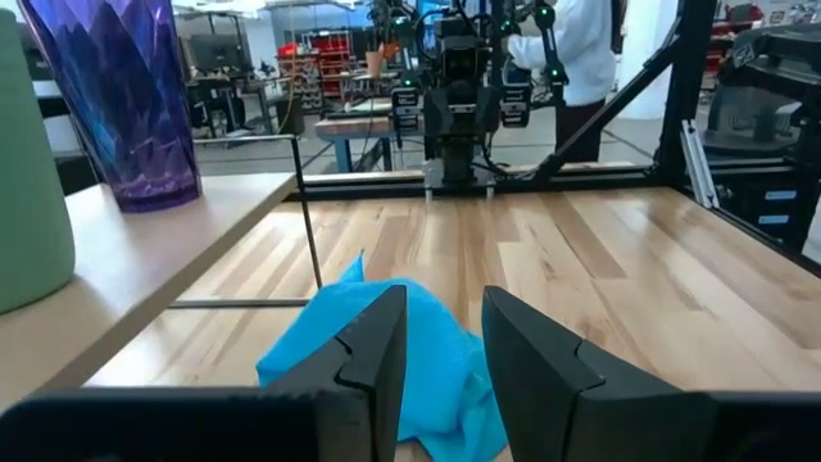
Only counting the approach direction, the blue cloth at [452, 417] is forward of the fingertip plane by 4.6 in.
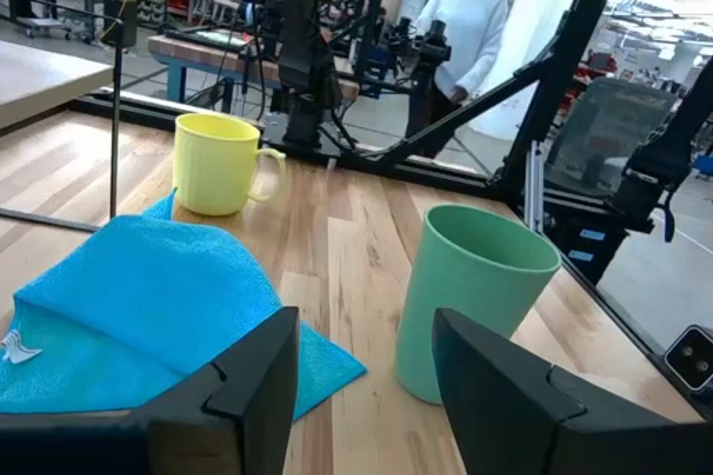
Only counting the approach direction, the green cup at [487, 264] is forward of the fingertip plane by 5.0 in.
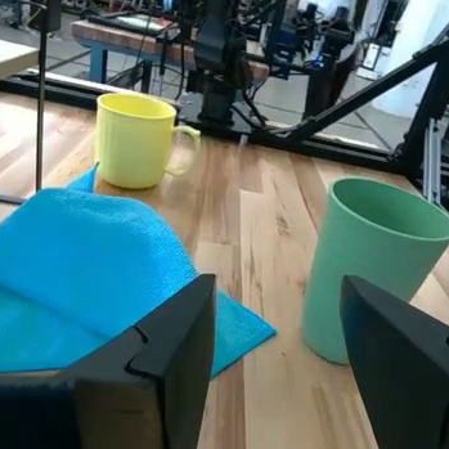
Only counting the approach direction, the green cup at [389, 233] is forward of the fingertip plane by 5.0 in.
